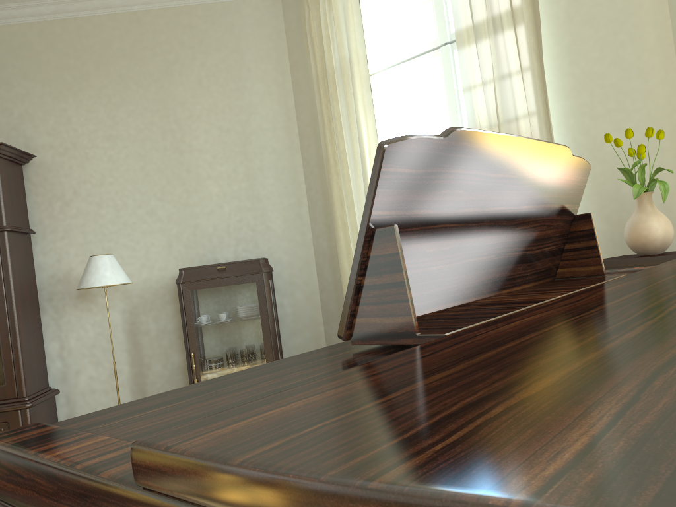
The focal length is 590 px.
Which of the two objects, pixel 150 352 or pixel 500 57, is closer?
pixel 500 57

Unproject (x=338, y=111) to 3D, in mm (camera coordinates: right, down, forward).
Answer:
(2, -1028, 4232)

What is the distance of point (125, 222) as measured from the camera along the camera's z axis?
4.65 meters

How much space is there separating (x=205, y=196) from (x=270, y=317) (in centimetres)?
120

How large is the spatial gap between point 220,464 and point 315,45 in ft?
14.2

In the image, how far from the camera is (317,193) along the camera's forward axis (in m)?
4.64

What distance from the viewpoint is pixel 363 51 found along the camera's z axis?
158 inches

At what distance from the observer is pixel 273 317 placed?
4.18 metres

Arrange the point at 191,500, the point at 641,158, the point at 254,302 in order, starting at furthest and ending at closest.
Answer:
the point at 254,302 > the point at 641,158 > the point at 191,500

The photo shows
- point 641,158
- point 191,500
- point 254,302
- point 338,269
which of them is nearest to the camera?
point 191,500

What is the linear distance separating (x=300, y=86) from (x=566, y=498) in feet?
15.5

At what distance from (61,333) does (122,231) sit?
3.06 feet

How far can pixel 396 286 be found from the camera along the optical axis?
72 centimetres

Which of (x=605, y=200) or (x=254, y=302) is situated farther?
(x=254, y=302)

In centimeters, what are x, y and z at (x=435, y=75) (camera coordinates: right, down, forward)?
(70, -128, 421)

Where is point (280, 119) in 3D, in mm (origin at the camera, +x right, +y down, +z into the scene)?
(-461, -1079, 4727)

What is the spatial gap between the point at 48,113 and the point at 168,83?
974 millimetres

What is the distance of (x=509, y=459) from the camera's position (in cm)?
23

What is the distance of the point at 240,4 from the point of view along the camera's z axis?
4.74 m

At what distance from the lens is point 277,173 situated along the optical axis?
15.5 ft

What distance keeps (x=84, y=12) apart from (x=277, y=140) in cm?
183

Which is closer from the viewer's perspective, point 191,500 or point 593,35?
point 191,500

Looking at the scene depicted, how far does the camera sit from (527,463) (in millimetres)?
221
